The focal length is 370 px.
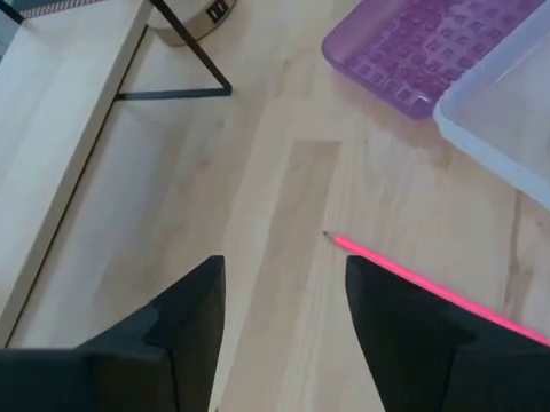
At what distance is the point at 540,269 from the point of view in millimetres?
253

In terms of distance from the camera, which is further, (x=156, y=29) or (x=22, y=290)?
(x=156, y=29)

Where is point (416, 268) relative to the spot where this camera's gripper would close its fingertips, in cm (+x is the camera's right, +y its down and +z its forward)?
(10.2, 2.7, 17.3)

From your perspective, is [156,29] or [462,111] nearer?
[462,111]

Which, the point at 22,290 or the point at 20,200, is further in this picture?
the point at 20,200

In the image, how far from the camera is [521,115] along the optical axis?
0.956ft

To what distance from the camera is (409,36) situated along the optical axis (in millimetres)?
358

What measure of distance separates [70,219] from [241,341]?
0.979 ft

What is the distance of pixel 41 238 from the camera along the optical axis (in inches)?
9.89

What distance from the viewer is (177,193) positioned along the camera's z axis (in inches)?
16.04

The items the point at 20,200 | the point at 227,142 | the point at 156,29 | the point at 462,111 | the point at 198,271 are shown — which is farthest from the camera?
the point at 156,29

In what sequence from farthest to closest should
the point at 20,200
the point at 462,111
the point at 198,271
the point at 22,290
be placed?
the point at 462,111, the point at 20,200, the point at 22,290, the point at 198,271

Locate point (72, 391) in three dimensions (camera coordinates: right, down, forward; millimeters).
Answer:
(-20, 19, 35)

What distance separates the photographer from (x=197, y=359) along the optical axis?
0.243 feet

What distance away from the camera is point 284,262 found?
325 mm

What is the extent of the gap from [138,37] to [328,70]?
0.620 feet

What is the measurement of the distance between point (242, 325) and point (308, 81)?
9.97 inches

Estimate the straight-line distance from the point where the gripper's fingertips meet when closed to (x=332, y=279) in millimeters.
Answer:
202

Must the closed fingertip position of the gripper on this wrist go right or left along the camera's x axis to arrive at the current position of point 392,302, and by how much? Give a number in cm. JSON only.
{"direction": "right", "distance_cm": 2.1}

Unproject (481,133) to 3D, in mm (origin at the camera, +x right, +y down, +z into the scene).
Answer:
(161, -57, 298)

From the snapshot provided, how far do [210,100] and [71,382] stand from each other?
1.433 feet

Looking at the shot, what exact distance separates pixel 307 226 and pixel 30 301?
361mm

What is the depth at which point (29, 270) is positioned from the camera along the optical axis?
24.6 cm

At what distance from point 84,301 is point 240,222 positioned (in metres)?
0.206

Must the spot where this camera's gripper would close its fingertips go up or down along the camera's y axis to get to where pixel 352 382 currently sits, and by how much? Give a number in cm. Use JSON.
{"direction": "down", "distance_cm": 10.8}

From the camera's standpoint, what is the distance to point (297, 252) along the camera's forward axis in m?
0.325

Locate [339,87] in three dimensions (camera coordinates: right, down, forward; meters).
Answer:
(0.064, -0.118, 0.374)
